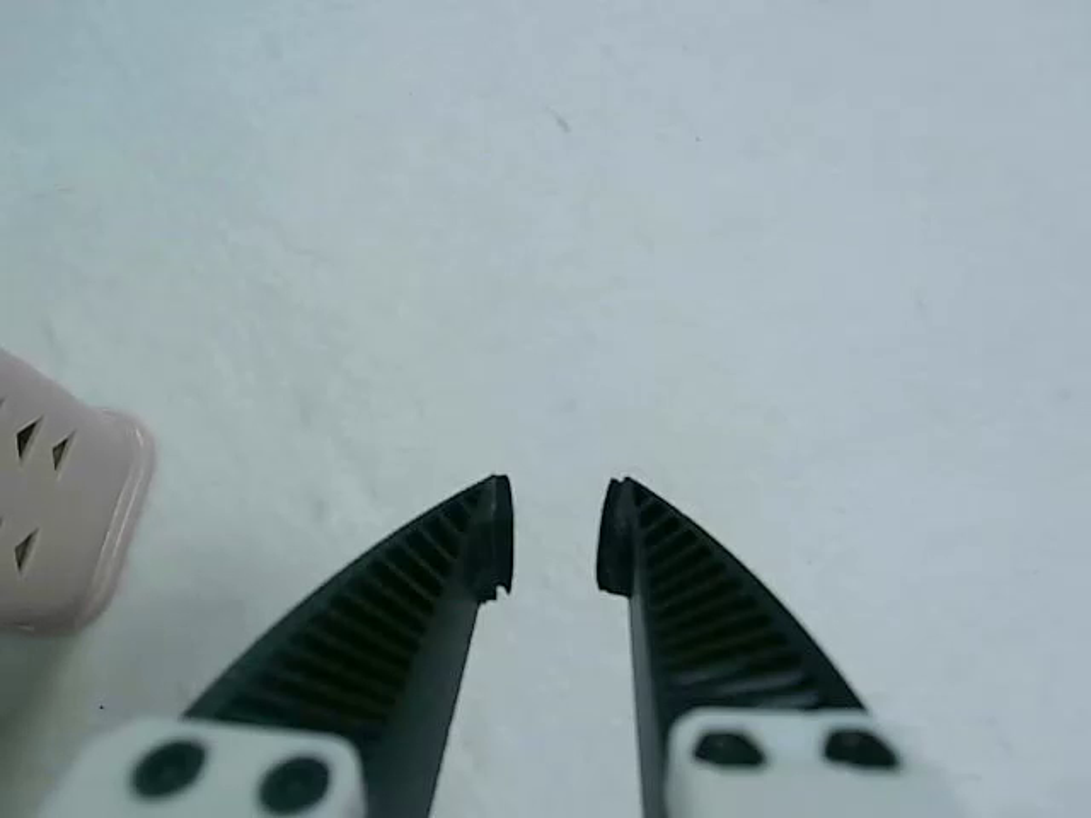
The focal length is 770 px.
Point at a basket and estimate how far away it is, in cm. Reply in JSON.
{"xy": [60, 495], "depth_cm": 21.5}
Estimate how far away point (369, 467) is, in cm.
26.5
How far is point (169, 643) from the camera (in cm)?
24.1
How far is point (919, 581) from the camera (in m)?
0.267
